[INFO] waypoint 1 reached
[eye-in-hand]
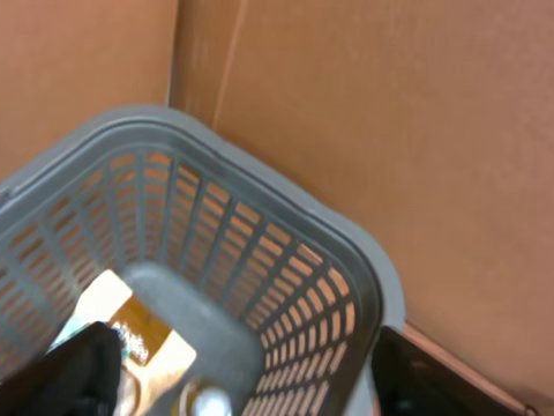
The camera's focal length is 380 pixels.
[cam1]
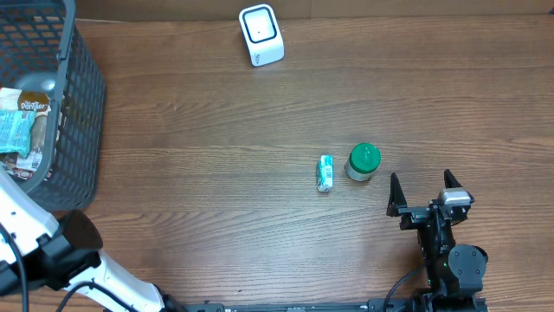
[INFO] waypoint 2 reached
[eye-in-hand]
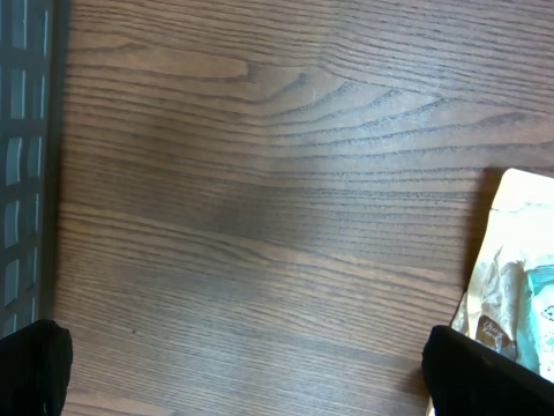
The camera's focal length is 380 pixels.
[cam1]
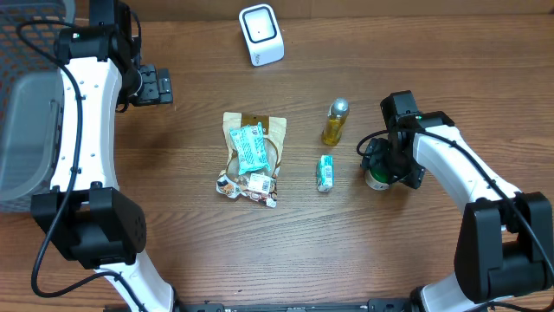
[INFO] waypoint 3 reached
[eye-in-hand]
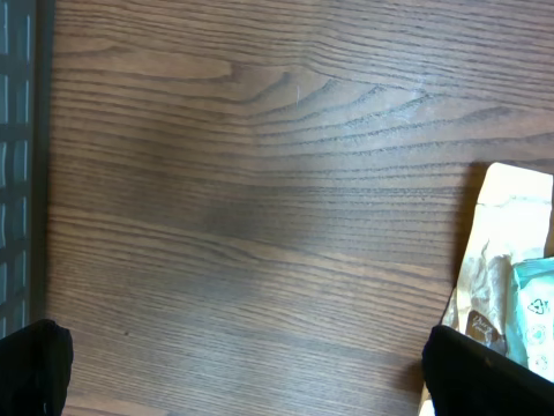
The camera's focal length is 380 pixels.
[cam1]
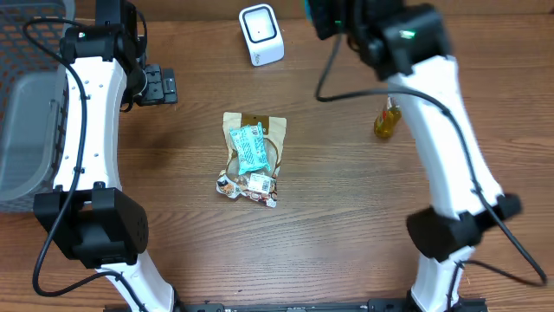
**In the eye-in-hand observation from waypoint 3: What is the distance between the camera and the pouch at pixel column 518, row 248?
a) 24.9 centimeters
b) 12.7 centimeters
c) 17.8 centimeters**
a)

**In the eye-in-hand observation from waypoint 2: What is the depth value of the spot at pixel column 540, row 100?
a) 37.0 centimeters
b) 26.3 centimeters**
b)

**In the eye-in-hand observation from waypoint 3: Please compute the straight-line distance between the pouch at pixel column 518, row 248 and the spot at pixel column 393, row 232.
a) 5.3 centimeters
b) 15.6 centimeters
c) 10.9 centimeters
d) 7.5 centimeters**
d)

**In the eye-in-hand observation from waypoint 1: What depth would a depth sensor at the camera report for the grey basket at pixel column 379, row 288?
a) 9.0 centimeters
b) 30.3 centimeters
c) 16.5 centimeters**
b)

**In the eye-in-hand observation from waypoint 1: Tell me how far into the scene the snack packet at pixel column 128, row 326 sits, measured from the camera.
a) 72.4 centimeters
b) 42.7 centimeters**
b)

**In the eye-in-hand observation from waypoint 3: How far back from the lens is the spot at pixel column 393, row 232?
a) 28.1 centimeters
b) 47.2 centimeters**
a)

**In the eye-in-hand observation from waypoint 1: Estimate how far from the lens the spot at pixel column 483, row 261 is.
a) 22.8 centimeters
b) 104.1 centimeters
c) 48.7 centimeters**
c)

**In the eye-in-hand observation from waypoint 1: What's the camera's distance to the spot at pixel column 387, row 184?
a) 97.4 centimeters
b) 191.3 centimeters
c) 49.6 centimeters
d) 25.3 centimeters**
c)

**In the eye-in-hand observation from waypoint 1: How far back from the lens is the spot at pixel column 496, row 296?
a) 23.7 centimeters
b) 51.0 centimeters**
b)

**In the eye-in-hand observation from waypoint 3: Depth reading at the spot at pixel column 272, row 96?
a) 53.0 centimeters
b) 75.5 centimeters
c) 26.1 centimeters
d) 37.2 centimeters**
c)

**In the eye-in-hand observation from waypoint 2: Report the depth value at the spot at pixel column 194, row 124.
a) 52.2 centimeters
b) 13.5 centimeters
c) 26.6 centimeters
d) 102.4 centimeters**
c)

